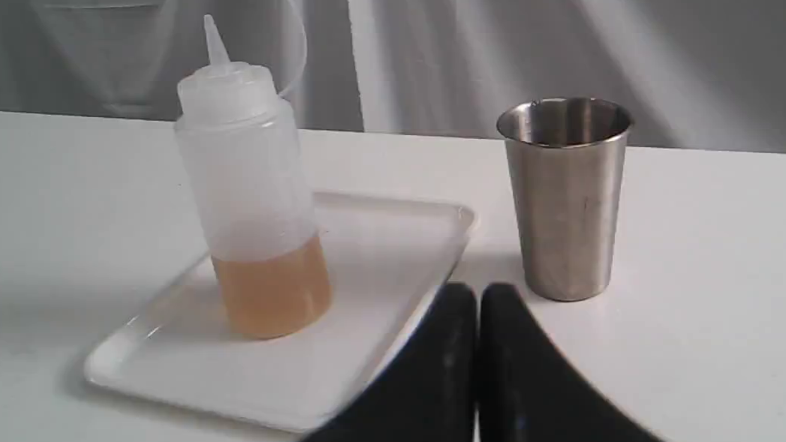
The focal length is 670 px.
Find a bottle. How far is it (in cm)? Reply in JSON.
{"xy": [235, 129], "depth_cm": 39.1}
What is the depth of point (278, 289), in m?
0.44
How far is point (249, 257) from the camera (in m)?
0.42
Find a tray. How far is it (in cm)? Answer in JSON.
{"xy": [175, 359], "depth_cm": 43.2}
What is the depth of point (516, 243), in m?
0.55
